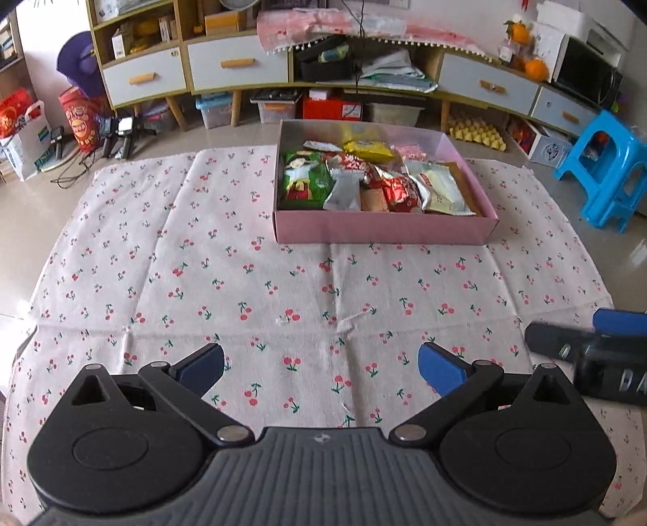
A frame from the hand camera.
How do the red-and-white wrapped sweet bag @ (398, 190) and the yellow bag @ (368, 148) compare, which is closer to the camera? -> the red-and-white wrapped sweet bag
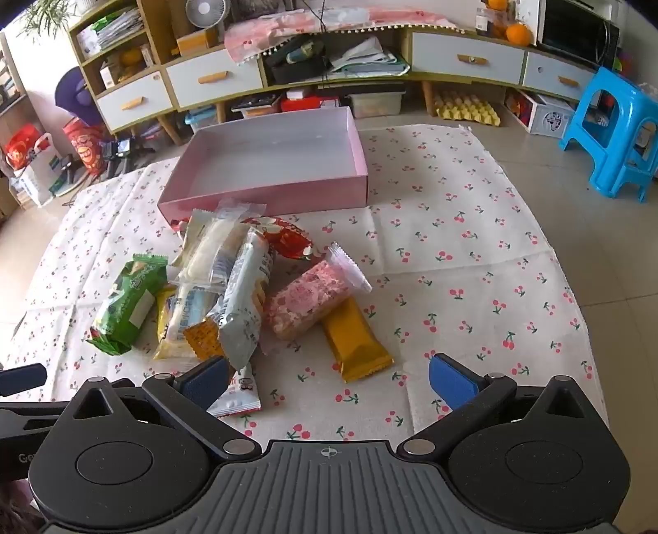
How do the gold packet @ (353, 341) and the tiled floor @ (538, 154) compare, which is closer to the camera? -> the gold packet
